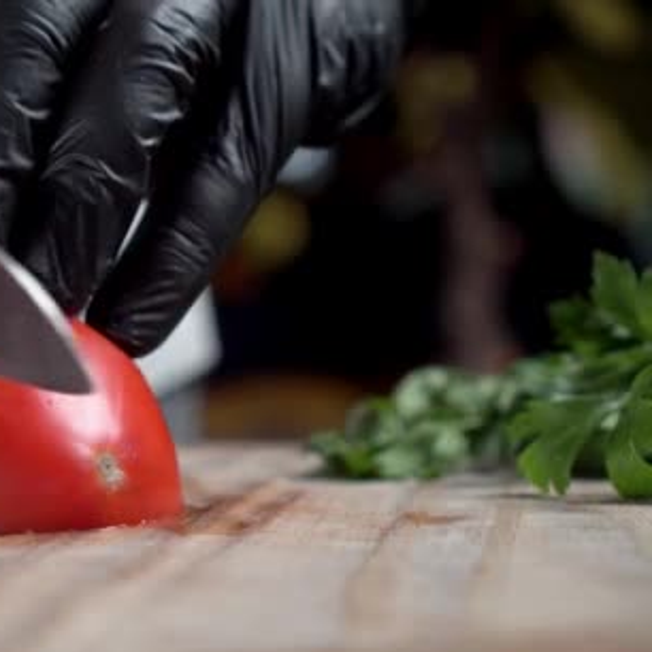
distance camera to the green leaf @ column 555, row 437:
0.536m.
